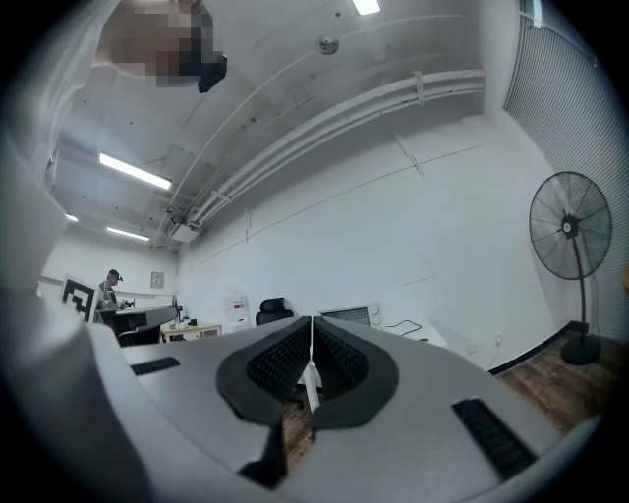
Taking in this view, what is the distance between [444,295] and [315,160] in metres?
2.095

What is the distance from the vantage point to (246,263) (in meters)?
2.130

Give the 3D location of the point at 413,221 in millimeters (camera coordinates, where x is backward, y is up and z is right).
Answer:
(-1142, 237, 875)

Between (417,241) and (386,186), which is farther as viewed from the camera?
(386,186)

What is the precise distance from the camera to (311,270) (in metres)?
1.561

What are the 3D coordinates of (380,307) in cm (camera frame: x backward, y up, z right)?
(-77.6, -33.8, 38.8)

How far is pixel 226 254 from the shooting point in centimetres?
247.3

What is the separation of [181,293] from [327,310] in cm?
517.9

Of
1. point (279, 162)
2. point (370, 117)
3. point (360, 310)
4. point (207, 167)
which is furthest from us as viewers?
point (207, 167)

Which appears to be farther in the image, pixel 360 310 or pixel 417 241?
pixel 417 241

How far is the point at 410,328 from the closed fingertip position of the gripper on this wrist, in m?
1.101

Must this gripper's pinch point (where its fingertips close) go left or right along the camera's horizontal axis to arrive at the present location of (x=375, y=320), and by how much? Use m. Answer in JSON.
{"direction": "right", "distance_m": 0.360}

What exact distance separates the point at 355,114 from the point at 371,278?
5.295ft

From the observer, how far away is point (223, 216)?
2.820m

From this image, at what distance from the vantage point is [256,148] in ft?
7.146

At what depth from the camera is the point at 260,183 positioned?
93.41 inches

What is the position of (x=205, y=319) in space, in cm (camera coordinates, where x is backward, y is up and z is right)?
(-255.3, -152.0, -229.3)

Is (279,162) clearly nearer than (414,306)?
No

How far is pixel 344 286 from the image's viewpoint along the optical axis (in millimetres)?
1350

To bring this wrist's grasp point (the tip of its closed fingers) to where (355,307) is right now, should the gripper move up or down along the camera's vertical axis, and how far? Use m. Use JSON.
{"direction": "down", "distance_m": 0.307}

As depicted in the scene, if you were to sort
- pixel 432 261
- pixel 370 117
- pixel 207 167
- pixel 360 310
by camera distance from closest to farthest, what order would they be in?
pixel 360 310 < pixel 432 261 < pixel 370 117 < pixel 207 167

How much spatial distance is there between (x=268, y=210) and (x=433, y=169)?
2104mm

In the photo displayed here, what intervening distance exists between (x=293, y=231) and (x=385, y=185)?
115.3cm

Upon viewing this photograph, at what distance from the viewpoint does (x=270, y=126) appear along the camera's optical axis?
1651mm

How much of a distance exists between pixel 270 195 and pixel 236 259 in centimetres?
119.6

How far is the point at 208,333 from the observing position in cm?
229.0

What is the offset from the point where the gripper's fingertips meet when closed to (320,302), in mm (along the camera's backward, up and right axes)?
(-1329, -489, 80)
